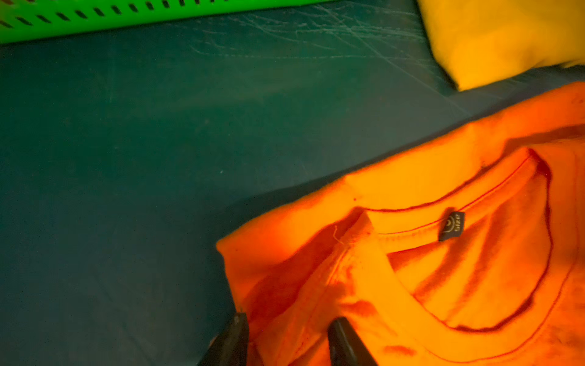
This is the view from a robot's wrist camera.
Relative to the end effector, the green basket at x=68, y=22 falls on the left.
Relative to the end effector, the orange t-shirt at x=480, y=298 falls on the right.
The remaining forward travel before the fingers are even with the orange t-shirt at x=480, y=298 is 0.023 metres.
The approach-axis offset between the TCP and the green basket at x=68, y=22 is 0.059 metres.
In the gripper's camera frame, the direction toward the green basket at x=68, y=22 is up.
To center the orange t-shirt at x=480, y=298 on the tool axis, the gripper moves 0.119 metres right and 0.026 metres down.
